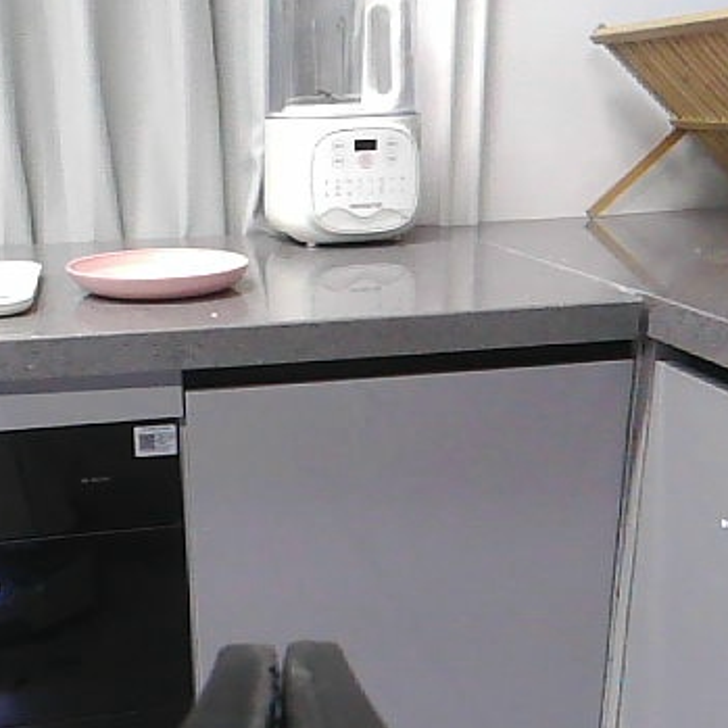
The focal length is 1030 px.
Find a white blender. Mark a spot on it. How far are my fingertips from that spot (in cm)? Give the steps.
Where the fingertips would meet: at (280, 719), depth ≈ 12.0 cm
White blender: at (345, 124), depth ≈ 133.0 cm
Ahead = object depth - fingertip depth = 133.0 - 12.0 = 121.0 cm
Right of the fingertips ≈ 8.4 cm
Down from the fingertips ≈ -46.5 cm
Straight-line distance = √(ahead² + right² + down²) = √(121.0² + 8.4² + (-46.5)²) = 129.9 cm
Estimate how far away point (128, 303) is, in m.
1.055
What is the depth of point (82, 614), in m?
1.035
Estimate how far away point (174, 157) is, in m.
1.511
